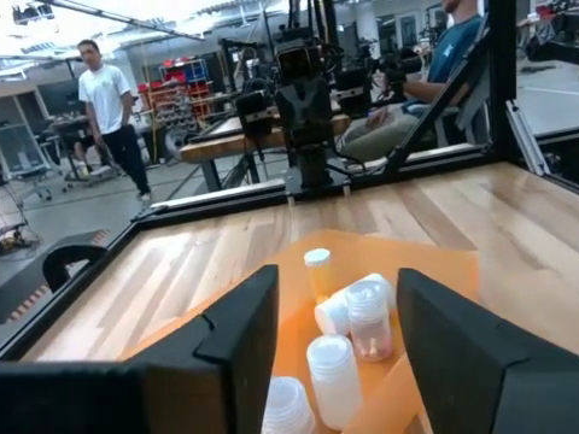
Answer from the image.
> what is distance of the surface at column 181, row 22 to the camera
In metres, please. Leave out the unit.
4.817
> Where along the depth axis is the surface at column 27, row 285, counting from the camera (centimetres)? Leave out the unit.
310.7
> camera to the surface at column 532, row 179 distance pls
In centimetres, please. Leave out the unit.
63.4
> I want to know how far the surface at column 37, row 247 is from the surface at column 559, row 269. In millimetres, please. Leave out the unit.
4353
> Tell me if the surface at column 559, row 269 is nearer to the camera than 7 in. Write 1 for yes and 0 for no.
0
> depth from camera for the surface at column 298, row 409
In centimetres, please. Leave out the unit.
24.9
